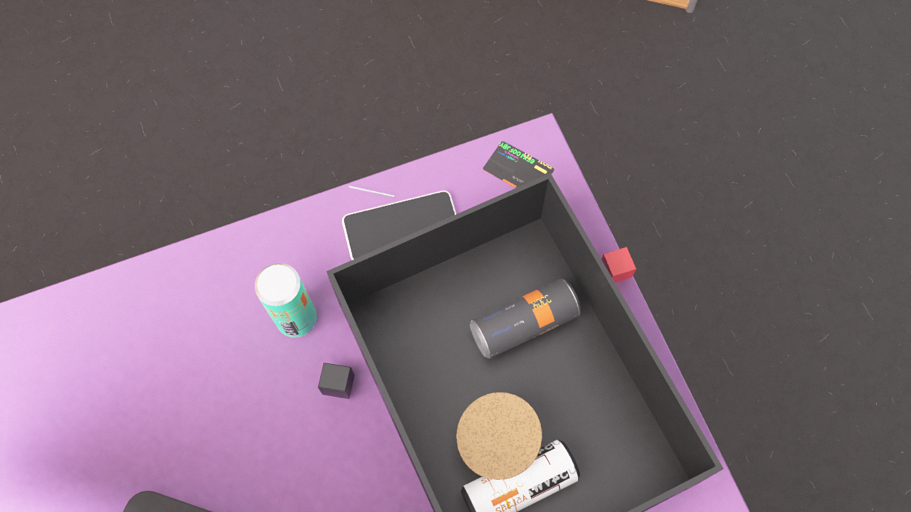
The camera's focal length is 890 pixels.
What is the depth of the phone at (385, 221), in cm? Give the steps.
True span ≈ 15.2 cm
Edges: (347, 238), (449, 194)
Span in the image = √((449 - 347)² + (238 - 194)²) = 111 px
Depth = focal length × true span / span in the image = 890 × 15.2 / 111 = 121.9 cm
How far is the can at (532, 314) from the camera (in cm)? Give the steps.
True span ≈ 13.9 cm
Edges: (475, 341), (576, 294)
Span in the image = √((576 - 475)² + (341 - 294)²) = 111 px
Depth = focal length × true span / span in the image = 890 × 13.9 / 111 = 111.5 cm
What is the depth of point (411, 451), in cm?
97.6
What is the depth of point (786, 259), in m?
2.157
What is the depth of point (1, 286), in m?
2.151
